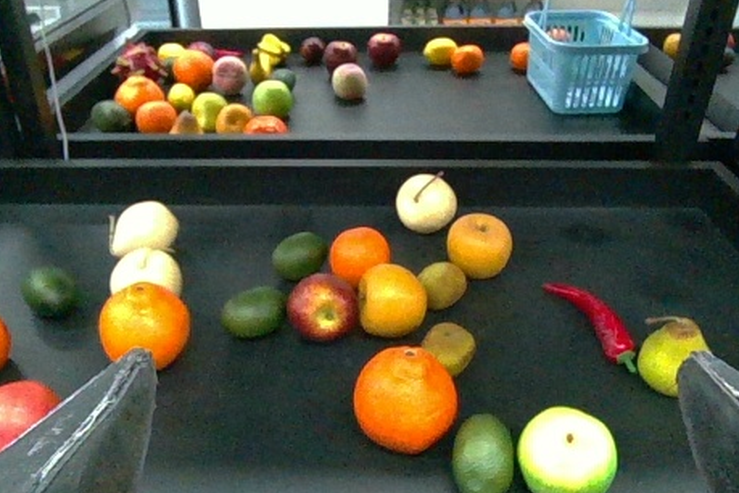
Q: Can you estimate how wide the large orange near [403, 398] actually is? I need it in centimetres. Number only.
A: 10
